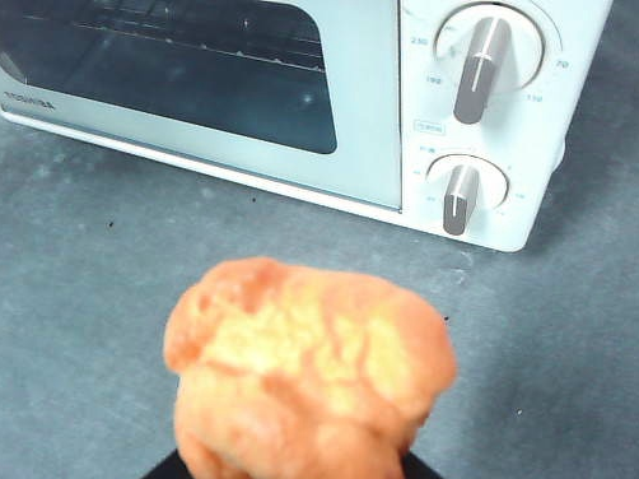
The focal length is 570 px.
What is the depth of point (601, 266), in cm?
31.9
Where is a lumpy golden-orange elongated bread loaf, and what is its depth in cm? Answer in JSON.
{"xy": [316, 370], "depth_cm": 9.1}
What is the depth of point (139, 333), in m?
0.352
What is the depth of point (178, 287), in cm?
36.1
